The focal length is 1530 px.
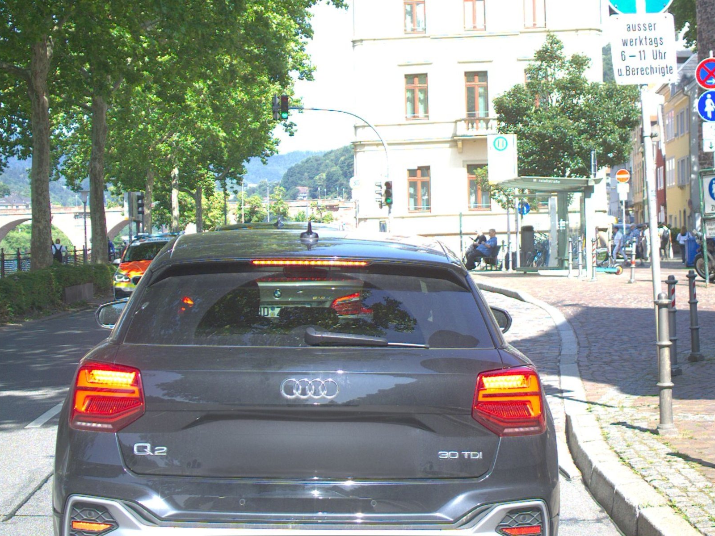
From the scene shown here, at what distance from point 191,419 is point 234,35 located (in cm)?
3796

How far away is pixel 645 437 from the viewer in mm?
9682

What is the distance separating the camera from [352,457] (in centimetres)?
497

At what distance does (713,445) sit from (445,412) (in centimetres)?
480

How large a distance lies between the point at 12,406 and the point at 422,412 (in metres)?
9.26

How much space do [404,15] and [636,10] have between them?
58790 millimetres

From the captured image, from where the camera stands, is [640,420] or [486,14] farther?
[486,14]

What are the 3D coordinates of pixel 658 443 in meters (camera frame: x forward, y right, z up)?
(9.47, 1.85, -1.08)

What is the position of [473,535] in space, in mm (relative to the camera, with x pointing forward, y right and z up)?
(4943, 374, -855)

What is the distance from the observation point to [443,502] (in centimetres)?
500

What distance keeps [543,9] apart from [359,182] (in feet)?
36.7

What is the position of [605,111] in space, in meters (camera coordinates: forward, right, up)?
(42.84, 6.92, 4.35)

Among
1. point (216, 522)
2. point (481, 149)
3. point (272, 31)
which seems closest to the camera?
point (216, 522)

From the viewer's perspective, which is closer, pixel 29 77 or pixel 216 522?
pixel 216 522

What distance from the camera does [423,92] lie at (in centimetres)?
6926

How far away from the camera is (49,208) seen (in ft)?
129

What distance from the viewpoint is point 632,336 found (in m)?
18.8

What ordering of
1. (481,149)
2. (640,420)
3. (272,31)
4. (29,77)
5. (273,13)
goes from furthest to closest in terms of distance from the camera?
(481,149)
(29,77)
(272,31)
(273,13)
(640,420)

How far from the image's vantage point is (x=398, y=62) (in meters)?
69.0

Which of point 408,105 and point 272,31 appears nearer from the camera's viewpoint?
point 272,31

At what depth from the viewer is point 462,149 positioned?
2708 inches

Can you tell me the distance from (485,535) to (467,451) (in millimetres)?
286

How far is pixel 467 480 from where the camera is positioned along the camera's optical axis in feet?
16.2
